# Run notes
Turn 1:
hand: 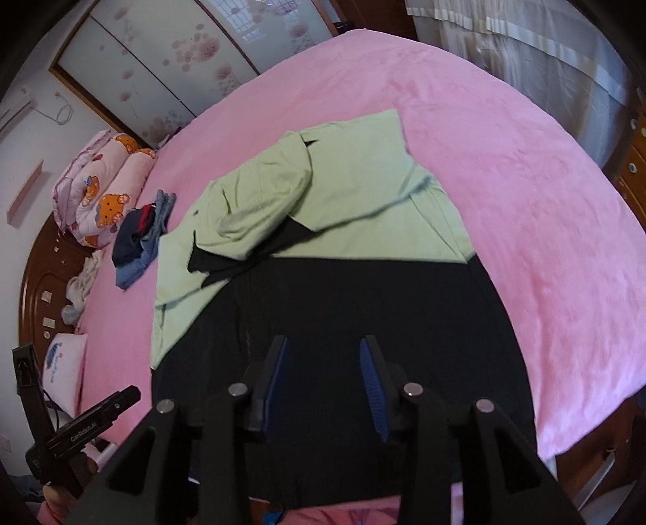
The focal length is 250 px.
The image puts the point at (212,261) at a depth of 38cm.
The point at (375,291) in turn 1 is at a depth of 25cm.
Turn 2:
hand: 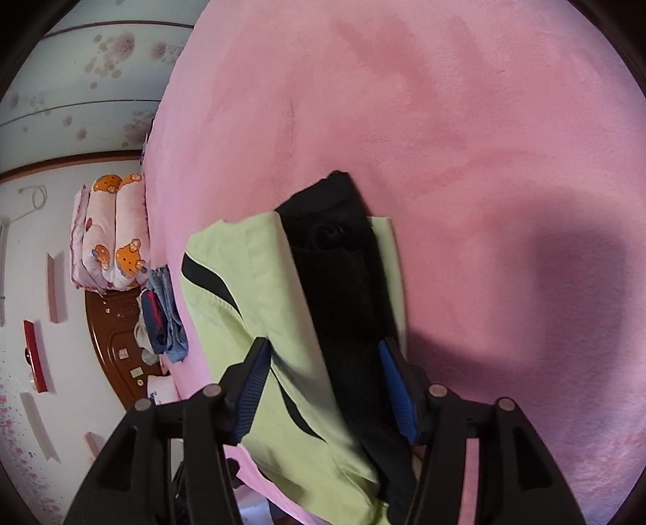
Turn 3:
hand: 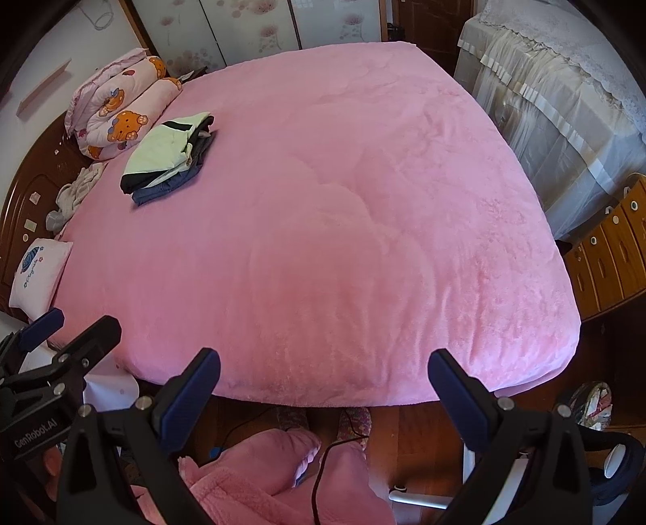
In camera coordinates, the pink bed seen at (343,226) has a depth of 45cm.
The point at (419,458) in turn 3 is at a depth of 67cm.
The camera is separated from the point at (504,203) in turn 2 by 8cm.
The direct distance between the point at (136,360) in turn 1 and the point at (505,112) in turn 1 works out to 88cm.
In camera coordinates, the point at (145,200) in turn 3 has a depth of 61cm.
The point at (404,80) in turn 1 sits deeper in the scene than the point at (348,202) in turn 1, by 9cm.
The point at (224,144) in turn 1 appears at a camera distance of 67cm.
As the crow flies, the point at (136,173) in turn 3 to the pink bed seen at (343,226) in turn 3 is 61cm.
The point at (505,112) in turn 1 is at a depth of 26cm.
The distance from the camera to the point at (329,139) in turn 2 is 15cm.
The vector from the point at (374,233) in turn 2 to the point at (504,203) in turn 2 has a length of 7cm.
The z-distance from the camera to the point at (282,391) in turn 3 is 38cm.
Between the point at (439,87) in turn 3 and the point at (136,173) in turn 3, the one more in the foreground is the point at (136,173) in turn 3.
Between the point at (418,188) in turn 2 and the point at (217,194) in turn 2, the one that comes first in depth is the point at (418,188) in turn 2.
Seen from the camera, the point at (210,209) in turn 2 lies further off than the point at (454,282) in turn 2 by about 21cm.
